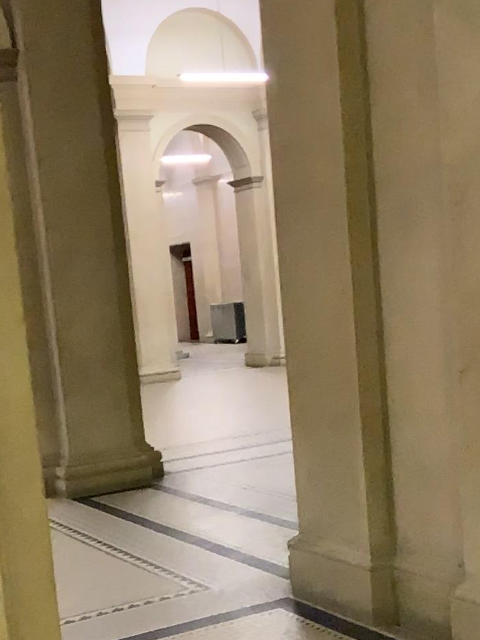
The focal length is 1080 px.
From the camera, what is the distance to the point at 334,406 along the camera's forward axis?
174 inches

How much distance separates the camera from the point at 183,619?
4.47 m

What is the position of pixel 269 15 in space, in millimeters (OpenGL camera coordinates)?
(120, 1263, -4666)

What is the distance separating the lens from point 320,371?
4.44 m

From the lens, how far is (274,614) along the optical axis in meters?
4.52

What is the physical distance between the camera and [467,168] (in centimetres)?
374

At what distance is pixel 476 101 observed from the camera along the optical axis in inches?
144

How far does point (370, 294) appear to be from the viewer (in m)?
4.37

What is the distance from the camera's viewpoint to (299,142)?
14.9 ft

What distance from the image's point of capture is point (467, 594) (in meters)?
3.90

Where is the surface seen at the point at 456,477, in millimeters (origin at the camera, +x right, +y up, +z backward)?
(799, -579, -3958)
